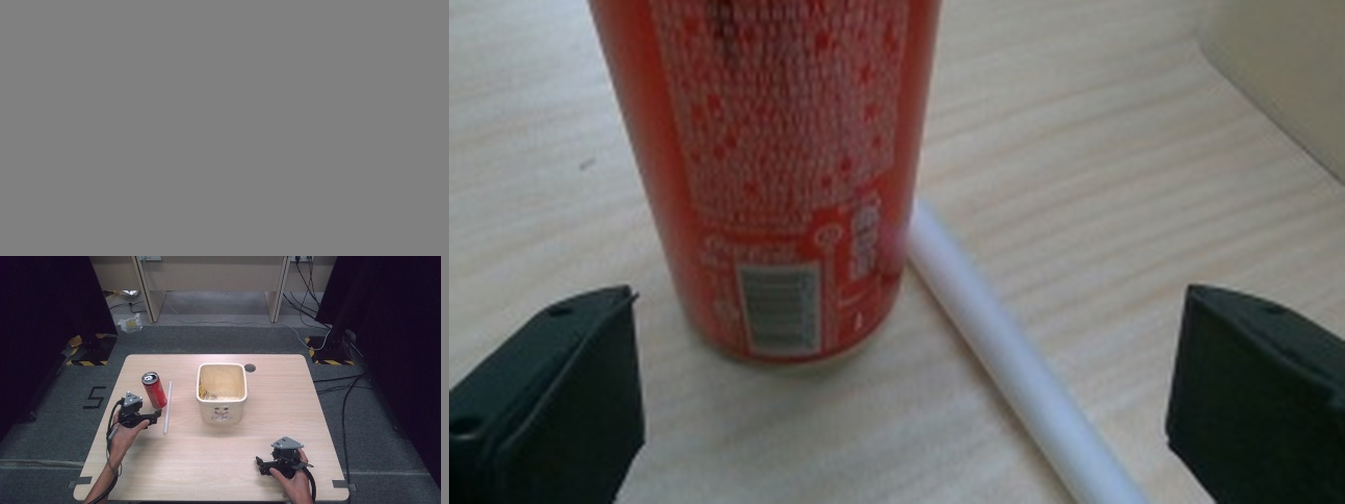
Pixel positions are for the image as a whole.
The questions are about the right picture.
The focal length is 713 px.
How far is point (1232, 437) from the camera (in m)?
0.08
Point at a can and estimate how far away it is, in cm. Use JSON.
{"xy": [768, 99], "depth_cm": 10.3}
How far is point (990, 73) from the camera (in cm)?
23.3
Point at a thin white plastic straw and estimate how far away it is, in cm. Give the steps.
Location: (1052, 443)
Edges: (1053, 466), (1098, 433)
Apparent span = √((1098 - 1053)² + (466 - 433)²) = 56 px
Actual span ≈ 1.2 cm
Depth = focal length · actual span / apparent span = 713 · 1.2 / 56 = 15.3 cm
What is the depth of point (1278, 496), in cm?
7.7
